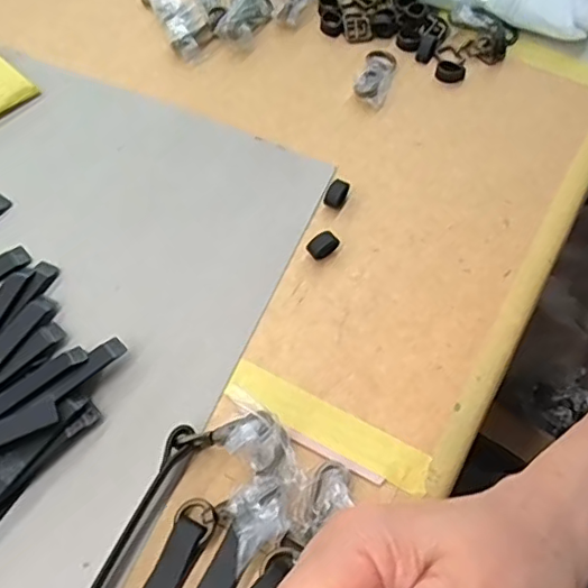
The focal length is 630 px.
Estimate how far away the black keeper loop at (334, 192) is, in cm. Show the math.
Edges: (342, 179), (331, 208)
True size ≈ 2.1 cm
Size in pixels = √((342 − 331)² + (208 − 179)²) = 31 px
Distance = focal length × true size / size in pixels = 630 × 2.1 / 31 = 42.7 cm
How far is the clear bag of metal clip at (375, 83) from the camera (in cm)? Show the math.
Edges: (387, 51), (364, 103)
True size ≈ 4.3 cm
Size in pixels = √((387 − 364)² + (103 − 51)²) = 57 px
Distance = focal length × true size / size in pixels = 630 × 4.3 / 57 = 47.5 cm
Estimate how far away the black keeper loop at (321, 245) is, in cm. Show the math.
Edges: (310, 256), (334, 235)
True size ≈ 2.0 cm
Size in pixels = √((334 − 310)² + (256 − 235)²) = 32 px
Distance = focal length × true size / size in pixels = 630 × 2.0 / 32 = 39.4 cm
